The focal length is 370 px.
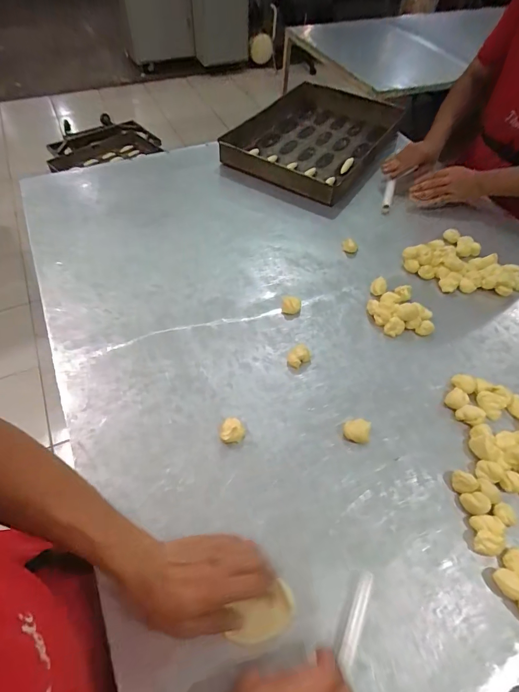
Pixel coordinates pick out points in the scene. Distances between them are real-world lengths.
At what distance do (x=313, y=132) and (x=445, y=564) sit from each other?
117.2cm

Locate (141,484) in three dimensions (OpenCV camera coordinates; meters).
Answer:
(-0.169, 0.197, 0.529)

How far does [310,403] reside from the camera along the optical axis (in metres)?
0.616

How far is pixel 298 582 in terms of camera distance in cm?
46.7

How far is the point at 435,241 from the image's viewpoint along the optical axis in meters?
0.831

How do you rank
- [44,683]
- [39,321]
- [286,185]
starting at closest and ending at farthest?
[44,683]
[286,185]
[39,321]

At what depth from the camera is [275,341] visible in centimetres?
68.5

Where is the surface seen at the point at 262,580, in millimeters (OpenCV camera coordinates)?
(3, 263, 416)

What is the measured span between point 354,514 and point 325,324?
340 millimetres

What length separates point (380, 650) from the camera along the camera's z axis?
1.412 ft

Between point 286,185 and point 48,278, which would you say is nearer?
point 48,278

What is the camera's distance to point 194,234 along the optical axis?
0.865 meters

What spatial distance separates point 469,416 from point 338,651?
0.384 m

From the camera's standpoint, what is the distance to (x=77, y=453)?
21.60 inches

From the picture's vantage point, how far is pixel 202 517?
20.14 inches

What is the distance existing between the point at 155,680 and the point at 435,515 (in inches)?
15.76

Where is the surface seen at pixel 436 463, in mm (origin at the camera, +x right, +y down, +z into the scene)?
(267, 177, 558)

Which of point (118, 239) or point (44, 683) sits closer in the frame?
point (44, 683)

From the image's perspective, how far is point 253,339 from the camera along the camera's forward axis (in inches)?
27.10

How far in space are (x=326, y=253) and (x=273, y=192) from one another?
0.856ft

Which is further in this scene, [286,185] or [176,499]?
[286,185]

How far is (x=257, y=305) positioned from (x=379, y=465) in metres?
0.361

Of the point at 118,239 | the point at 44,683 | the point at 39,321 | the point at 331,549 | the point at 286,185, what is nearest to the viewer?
the point at 44,683
